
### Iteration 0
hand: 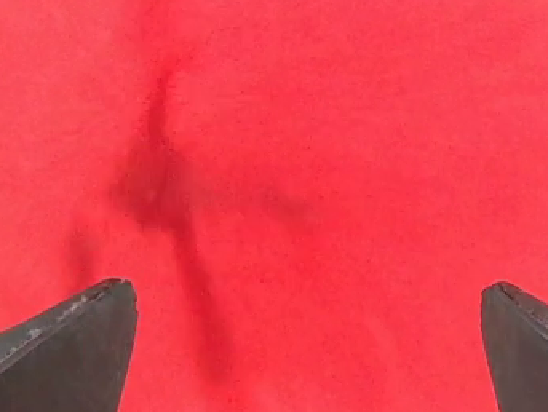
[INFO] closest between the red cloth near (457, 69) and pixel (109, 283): pixel (109, 283)
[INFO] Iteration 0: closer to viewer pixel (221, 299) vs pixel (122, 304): pixel (122, 304)
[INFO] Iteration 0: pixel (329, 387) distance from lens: 22.5 cm

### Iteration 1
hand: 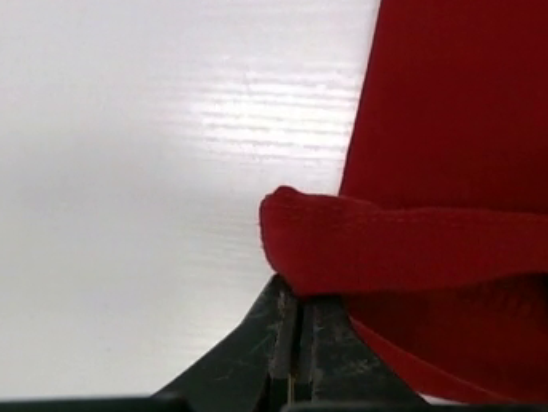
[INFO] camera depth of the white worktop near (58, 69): 28.2 cm
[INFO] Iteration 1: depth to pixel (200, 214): 27.0 cm
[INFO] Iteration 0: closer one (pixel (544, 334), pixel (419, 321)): pixel (544, 334)
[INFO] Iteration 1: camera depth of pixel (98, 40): 27.6 cm
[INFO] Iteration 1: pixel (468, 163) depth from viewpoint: 23.2 cm
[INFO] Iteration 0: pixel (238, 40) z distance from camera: 20.1 cm
